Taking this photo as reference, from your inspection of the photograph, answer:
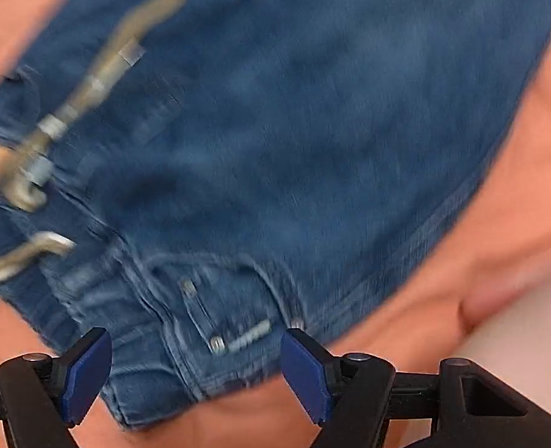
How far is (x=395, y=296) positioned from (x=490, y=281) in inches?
2.15

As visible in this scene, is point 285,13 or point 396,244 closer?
point 396,244

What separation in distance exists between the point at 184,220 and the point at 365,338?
0.114 m

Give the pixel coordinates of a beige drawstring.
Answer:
[95,82]

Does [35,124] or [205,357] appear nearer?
[205,357]

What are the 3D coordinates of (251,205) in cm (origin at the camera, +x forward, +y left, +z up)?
(24.3, 1.3, 1.0)

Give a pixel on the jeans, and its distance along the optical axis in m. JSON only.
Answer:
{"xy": [315, 95], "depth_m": 0.261}

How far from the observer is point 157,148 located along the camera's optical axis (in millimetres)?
244

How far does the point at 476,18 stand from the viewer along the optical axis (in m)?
0.262

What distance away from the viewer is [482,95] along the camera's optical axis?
0.250m

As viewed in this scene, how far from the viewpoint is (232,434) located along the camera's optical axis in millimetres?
221

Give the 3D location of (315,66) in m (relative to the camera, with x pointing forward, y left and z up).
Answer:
(0.266, -0.027, 0.096)

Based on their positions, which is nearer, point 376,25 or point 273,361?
point 273,361

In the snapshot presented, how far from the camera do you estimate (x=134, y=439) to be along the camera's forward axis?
0.230 meters

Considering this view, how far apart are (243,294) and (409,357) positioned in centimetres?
9.3

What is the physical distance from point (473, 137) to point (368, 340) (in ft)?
0.432

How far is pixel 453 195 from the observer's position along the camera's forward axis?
9.48 inches

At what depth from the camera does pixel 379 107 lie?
0.257m

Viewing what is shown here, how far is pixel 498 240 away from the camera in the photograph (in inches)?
9.22
